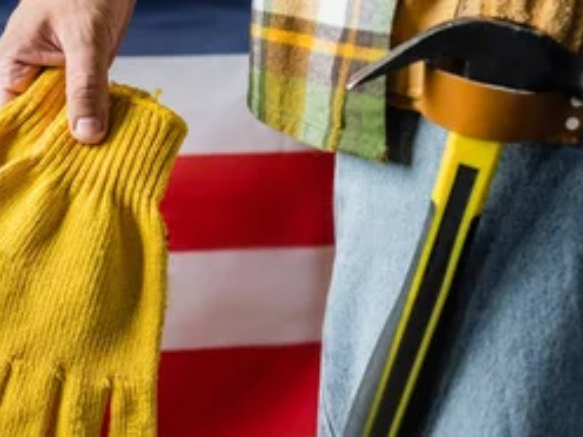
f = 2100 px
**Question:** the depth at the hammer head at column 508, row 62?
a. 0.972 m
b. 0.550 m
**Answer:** a

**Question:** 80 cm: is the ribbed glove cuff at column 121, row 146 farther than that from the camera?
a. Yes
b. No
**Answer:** a

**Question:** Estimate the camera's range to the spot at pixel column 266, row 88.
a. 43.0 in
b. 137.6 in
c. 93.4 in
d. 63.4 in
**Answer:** a

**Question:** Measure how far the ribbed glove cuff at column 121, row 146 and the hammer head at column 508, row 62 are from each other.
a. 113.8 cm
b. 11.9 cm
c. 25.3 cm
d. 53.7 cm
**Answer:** c

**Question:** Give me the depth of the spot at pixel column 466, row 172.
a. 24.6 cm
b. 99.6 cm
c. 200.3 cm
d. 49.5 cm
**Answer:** b

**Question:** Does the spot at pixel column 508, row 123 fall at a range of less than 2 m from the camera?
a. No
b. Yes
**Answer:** b

